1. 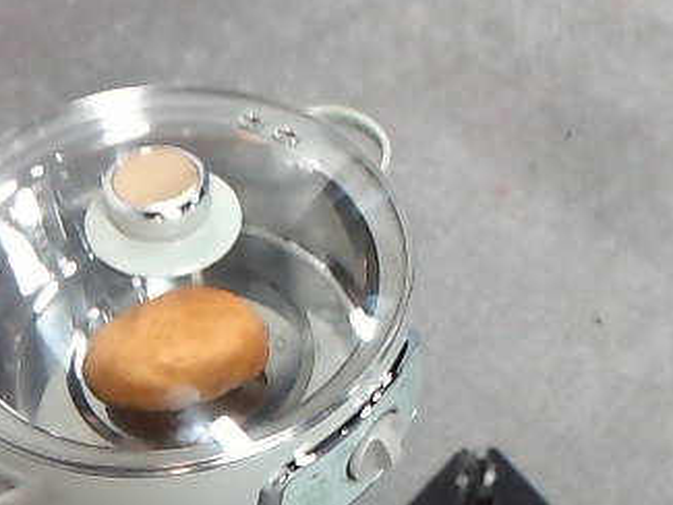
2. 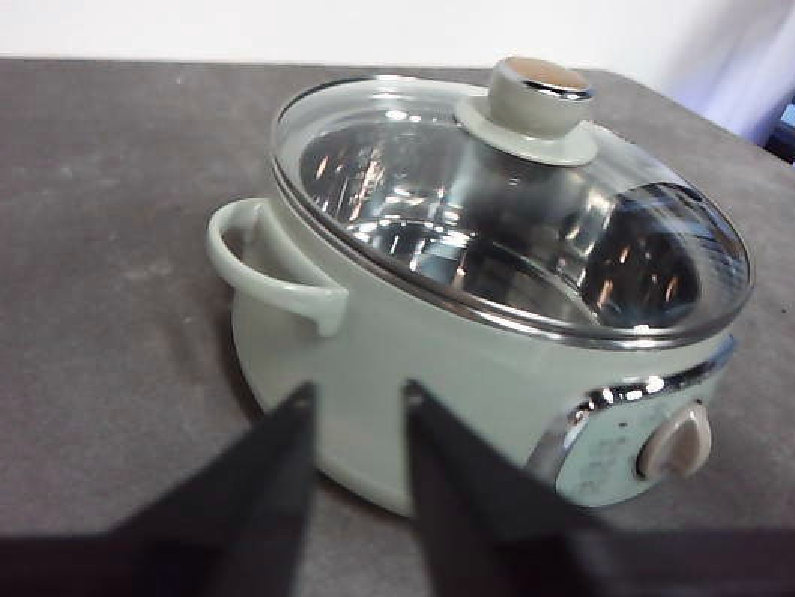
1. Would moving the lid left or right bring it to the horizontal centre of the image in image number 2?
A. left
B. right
A
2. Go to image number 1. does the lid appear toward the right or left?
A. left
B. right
A
